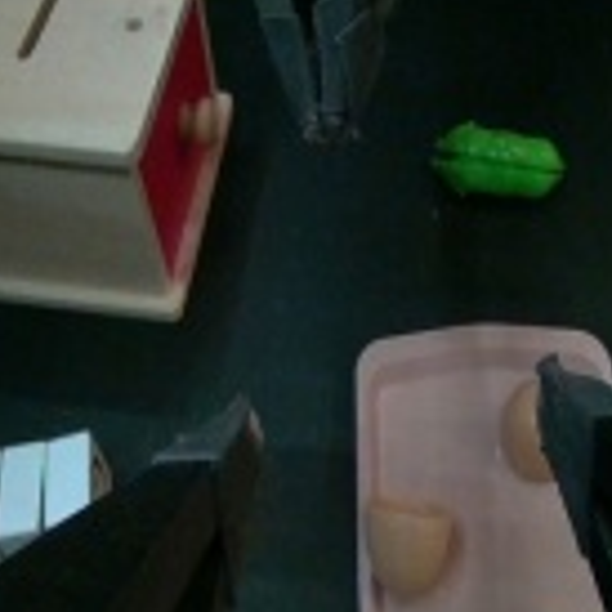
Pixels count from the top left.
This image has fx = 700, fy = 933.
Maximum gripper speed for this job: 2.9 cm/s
Guess how far the surface at x=171, y=247 is from the lens.
Answer:
17.6 inches.
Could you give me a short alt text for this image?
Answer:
Gripper's view of a tabletop with assorted objects
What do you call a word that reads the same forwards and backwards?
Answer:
A palindrome
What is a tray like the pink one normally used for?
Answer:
A tray is normally used for holding or carrying small items together.
Tell me how far it is between the point @ x=203, y=118 and the surface at x=337, y=466.
Answer:
7.5 inches.
Estimate the camera's range to the point @ x=203, y=118.
Answer:
18.2 inches.
How far is it from the surface at x=11, y=484 over to the surface at x=466, y=609?
Answer:
9.1 inches.
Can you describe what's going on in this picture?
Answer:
A camera mounted near dark gripper fingers looks down on a dark surface with several objects on it. There is a wooden box with a red side panel and a round knob, a bright green object, and a pink tray holding two pale orange-brown pieces. Another gripper-like tool points in from the top, and something with pale white faces sits at the lower left.
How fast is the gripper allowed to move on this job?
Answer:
The gripper may move at up to 2.9 cm/s.
